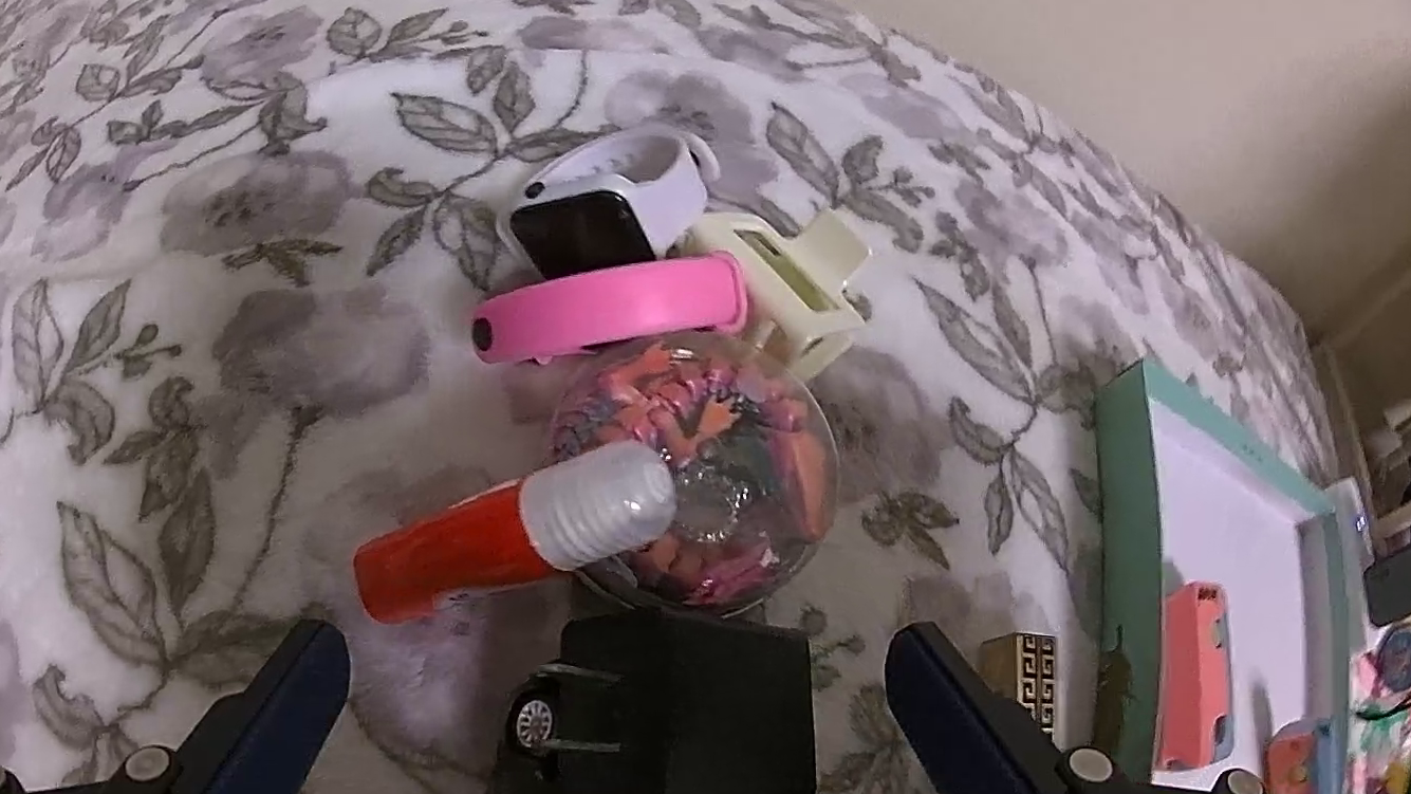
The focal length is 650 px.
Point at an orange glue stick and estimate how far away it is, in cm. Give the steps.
Position in the image: (606, 501)
Endpoints: (499, 486), (531, 581)
Size in the image = √((531 - 499)² + (581 - 486)²) = 100 px
True size ≈ 1.8 cm
Distance = focal length · true size / size in the image = 650 · 1.8 / 100 = 11.7 cm
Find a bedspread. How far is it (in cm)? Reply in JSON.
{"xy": [125, 296], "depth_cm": 16.5}
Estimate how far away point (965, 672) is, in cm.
8.6
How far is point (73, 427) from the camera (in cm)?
14.6
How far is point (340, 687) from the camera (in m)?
0.103
